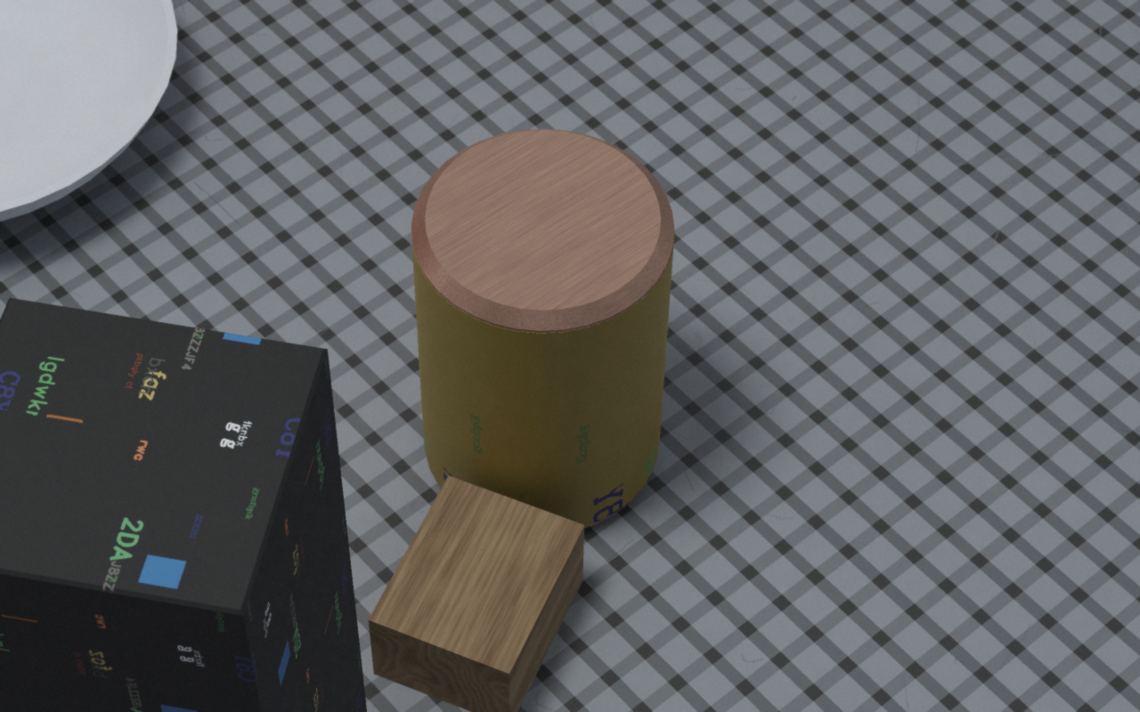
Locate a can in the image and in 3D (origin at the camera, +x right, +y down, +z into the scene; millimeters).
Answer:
(543, 319), at (-7, -10, 672)

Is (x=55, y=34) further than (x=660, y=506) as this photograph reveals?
Yes

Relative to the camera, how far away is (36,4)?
87.8 centimetres

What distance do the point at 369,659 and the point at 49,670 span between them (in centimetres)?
20.2

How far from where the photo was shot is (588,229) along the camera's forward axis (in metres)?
0.689

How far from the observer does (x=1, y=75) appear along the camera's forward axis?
0.867m

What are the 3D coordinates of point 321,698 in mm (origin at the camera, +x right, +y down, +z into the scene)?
(-61, 84, 605)

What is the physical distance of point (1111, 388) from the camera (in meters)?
0.795

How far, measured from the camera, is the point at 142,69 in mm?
847

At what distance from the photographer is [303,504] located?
545mm

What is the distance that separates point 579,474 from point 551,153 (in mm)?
97

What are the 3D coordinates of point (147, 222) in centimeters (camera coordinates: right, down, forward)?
(-14.2, -4.5, 83.2)

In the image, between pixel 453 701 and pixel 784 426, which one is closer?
pixel 453 701

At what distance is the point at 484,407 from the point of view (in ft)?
2.322

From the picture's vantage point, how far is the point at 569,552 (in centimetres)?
71.9

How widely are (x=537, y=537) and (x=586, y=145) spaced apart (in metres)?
0.115

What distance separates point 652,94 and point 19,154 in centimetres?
22.0

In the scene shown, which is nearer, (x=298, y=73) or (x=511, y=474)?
(x=511, y=474)
